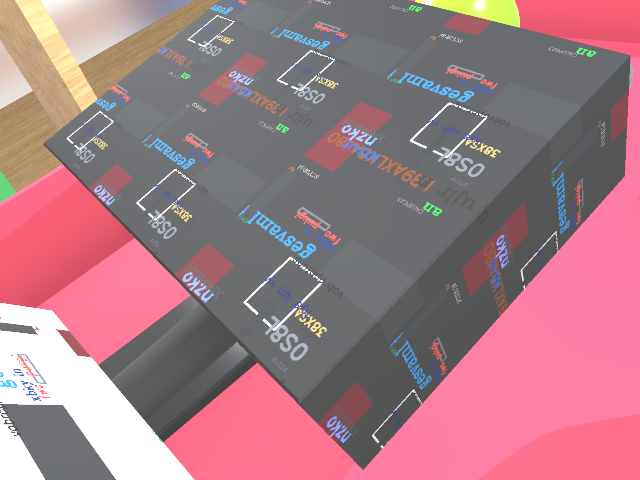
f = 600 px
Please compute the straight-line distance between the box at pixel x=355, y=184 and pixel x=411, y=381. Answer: Straight line: 3 in.
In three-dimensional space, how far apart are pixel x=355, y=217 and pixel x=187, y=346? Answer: It's about 4 in.
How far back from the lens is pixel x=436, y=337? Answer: Maybe 8 in.
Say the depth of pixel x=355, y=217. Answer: Maybe 8 in.
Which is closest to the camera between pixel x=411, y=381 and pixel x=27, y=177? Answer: Pretty sure it's pixel x=411, y=381.
